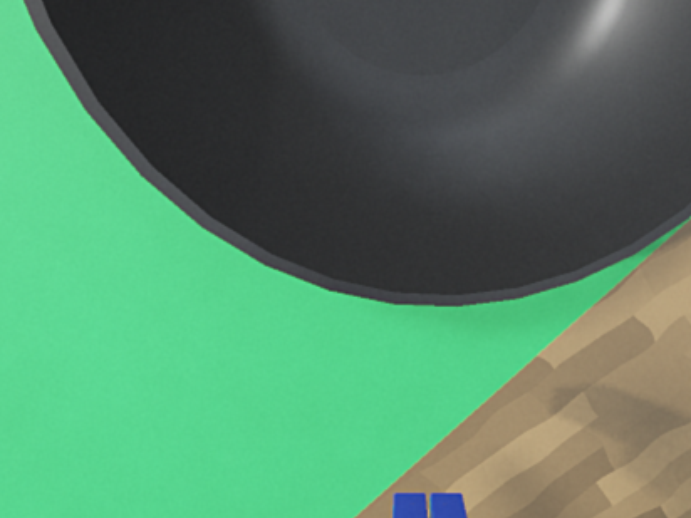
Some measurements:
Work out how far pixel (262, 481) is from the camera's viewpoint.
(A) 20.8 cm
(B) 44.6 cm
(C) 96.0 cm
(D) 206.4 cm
A
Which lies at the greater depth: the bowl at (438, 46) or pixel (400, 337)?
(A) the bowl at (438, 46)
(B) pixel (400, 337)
B
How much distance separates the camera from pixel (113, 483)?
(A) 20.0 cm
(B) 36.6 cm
A
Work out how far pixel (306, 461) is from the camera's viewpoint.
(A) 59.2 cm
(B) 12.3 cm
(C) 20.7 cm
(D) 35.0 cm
C
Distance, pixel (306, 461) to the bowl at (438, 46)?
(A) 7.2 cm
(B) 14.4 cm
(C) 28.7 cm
B
